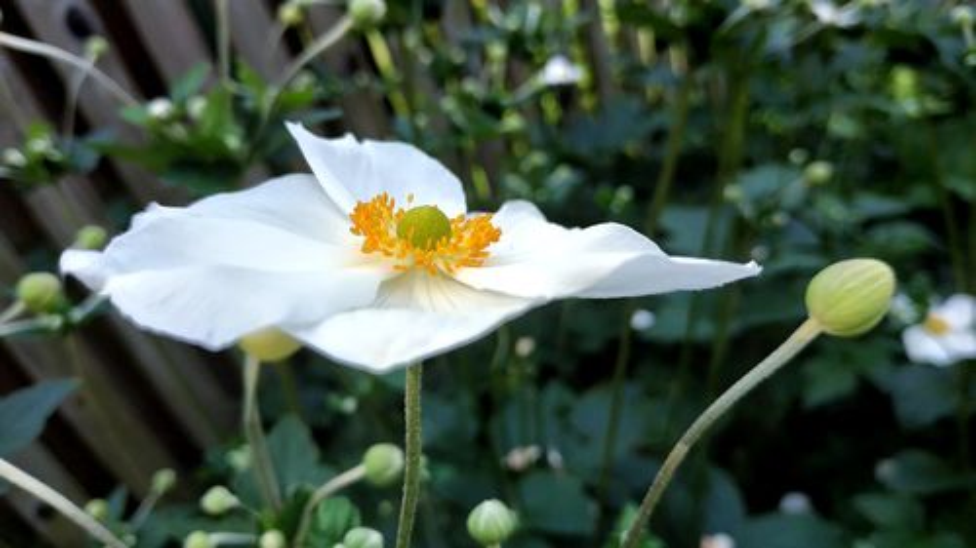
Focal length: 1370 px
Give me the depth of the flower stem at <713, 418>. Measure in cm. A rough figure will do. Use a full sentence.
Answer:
The camera sees the flower stem at <713, 418> at a depth of 14 cm.
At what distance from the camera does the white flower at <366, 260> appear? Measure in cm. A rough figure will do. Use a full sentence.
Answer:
From the lens, the white flower at <366, 260> is about 16 cm away.
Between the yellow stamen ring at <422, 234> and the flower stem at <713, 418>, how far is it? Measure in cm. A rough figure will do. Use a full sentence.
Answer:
From the flower stem at <713, 418> to the yellow stamen ring at <422, 234> it is 4 cm.
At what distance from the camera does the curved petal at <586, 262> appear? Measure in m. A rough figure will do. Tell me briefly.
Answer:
The depth of the curved petal at <586, 262> is 0.14 m.
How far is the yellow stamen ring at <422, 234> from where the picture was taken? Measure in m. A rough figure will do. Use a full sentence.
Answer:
The yellow stamen ring at <422, 234> is at a depth of 0.16 m.
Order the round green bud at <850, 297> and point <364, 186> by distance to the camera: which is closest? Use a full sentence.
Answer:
Weighing the round green bud at <850, 297> against point <364, 186> for camera distance, the nearer is the round green bud at <850, 297>.
